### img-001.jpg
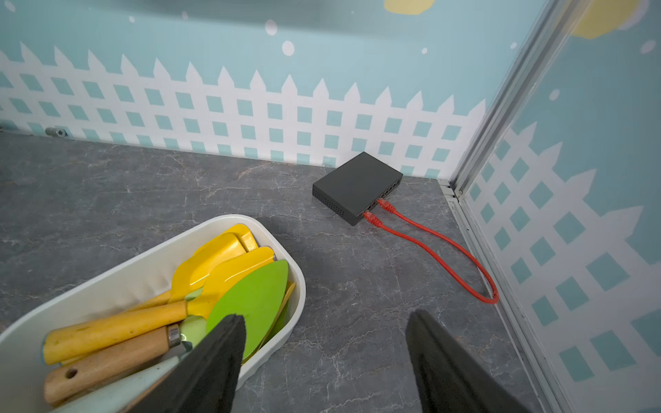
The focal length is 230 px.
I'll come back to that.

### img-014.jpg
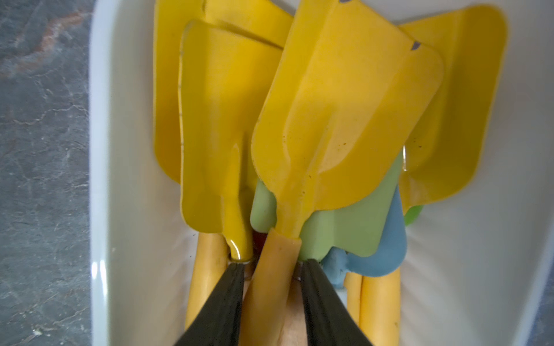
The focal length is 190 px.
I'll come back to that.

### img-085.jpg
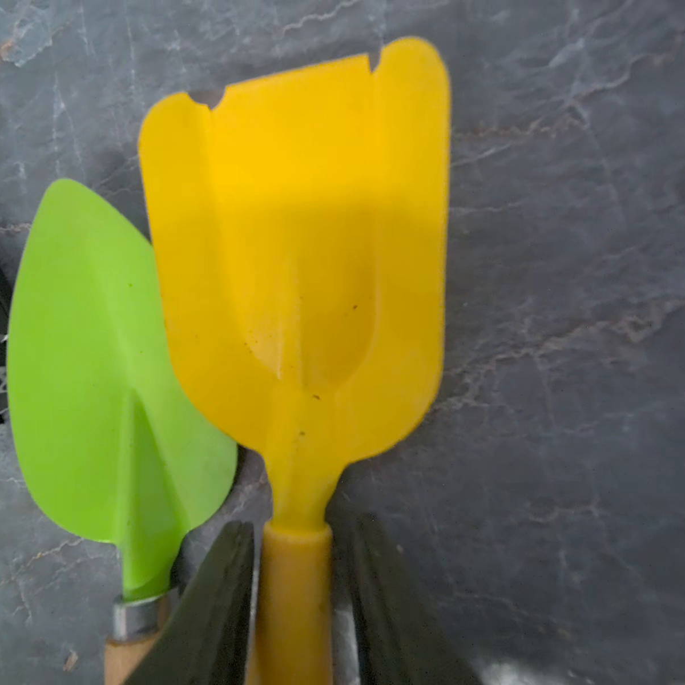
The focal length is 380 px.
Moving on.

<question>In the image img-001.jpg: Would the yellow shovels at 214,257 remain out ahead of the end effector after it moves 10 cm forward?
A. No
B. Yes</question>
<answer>B. Yes</answer>
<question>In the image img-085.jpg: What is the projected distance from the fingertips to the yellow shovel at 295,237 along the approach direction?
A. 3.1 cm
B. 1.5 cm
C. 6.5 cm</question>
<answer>A. 3.1 cm</answer>
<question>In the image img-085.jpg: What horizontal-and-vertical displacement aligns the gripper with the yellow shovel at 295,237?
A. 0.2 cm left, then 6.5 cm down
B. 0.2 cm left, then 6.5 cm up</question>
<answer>B. 0.2 cm left, then 6.5 cm up</answer>
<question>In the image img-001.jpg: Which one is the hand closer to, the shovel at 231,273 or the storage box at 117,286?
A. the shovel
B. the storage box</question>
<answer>A. the shovel</answer>
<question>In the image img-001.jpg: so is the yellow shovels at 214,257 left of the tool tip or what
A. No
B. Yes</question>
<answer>B. Yes</answer>
